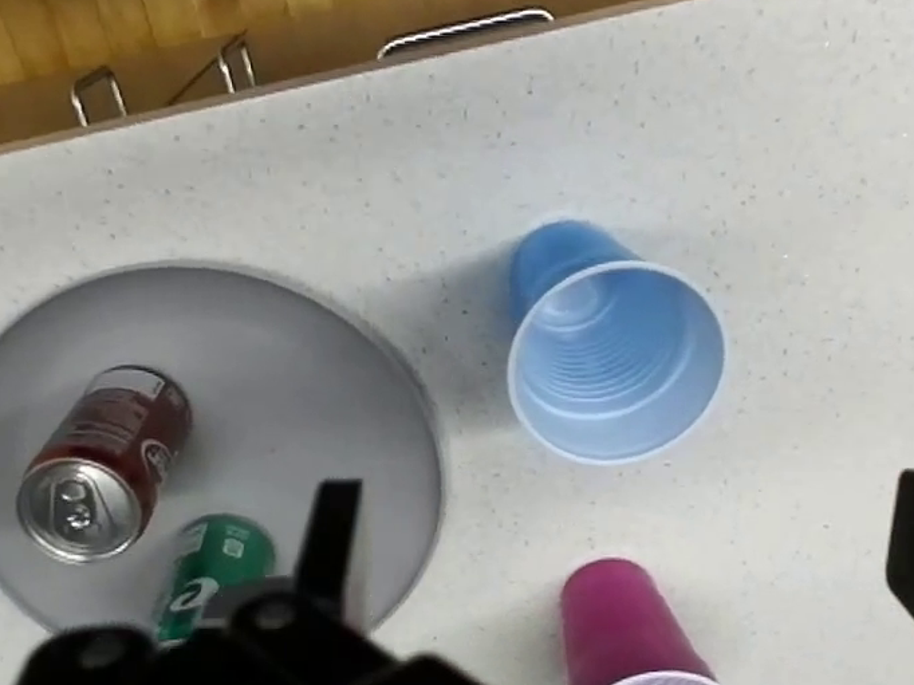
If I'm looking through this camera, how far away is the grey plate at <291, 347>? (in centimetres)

51.0 cm

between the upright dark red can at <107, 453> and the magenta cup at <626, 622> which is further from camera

the magenta cup

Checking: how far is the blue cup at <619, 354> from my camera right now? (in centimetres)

47.5 cm

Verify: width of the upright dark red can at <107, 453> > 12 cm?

no

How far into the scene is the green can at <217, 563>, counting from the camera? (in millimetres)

512 mm

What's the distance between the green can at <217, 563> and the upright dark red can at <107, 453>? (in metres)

0.109 m

